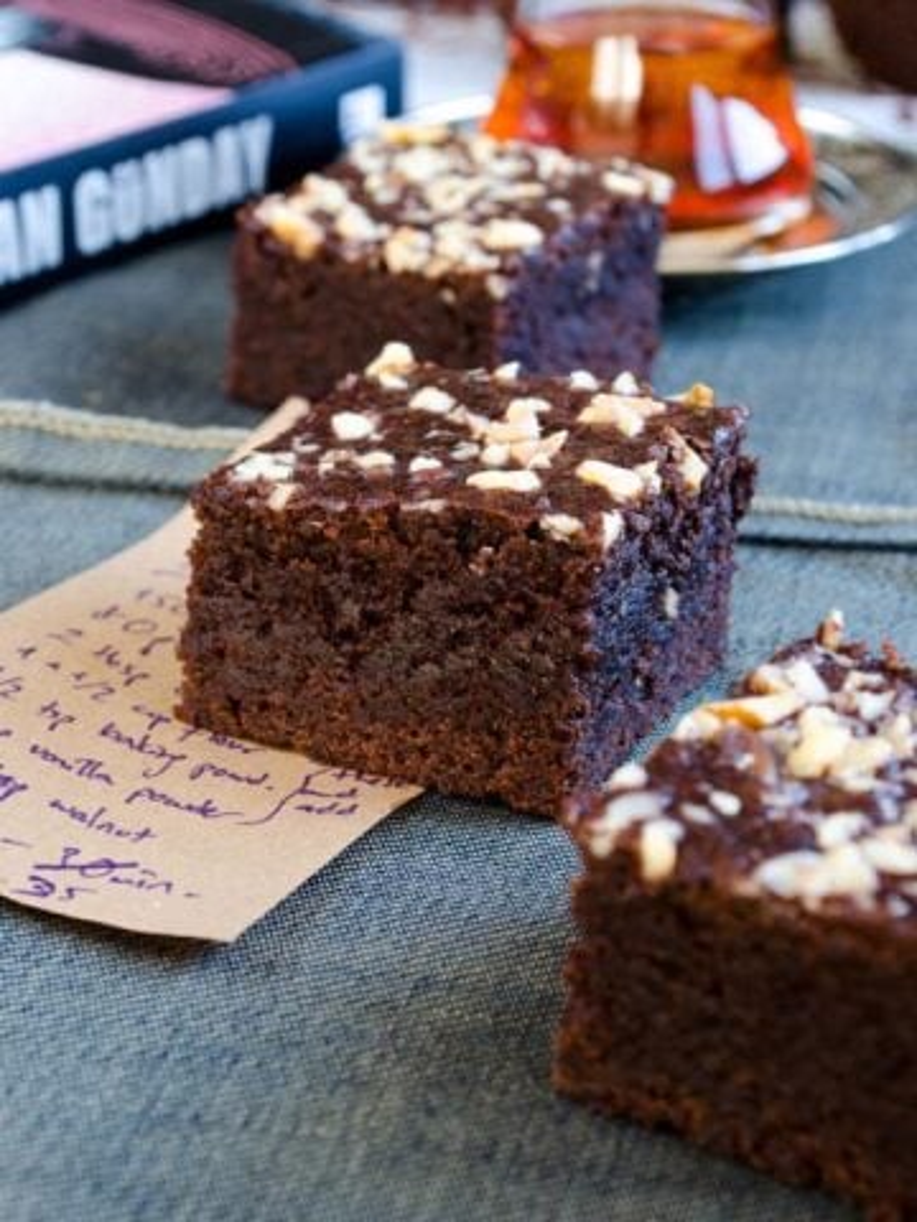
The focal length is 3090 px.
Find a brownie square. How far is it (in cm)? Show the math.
Pixel: (467, 579)
Opposite edges: (187, 635), (742, 507)
Span in pixels = √((742 - 187)² + (635 - 507)²) = 570 px
True span ≈ 6.6 cm
Depth = focal length · true span / span in pixels = 3090 · 6.6 / 570 = 35.8 cm
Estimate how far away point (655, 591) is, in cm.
36.2
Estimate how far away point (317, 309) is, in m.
0.448
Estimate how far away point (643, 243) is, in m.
0.461
